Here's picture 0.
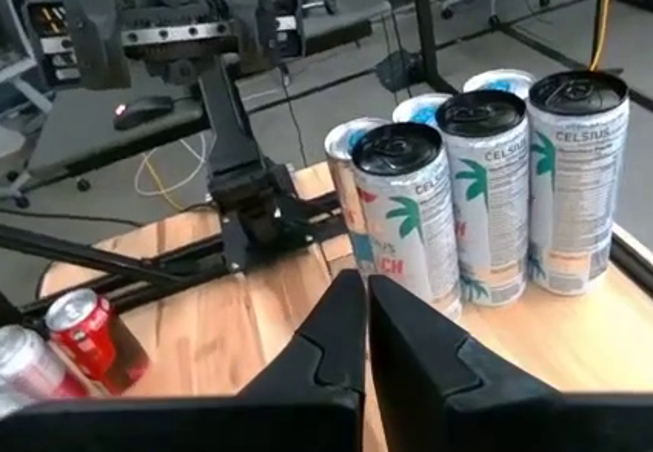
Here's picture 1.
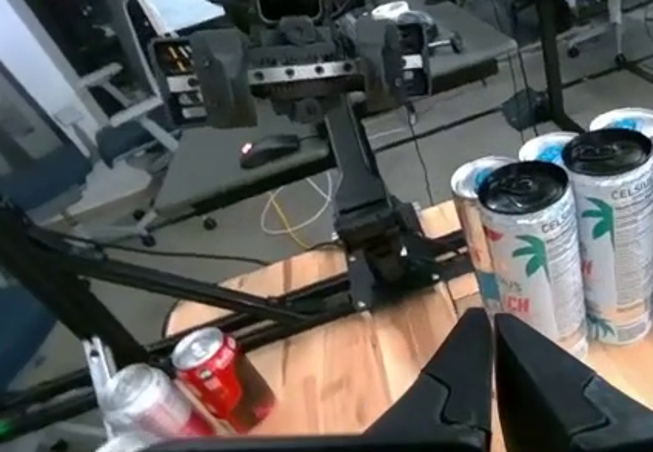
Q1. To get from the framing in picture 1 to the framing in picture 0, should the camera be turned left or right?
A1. Right

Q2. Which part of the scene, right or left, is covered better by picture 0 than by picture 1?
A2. Right

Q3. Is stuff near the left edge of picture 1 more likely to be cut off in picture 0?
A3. Yes

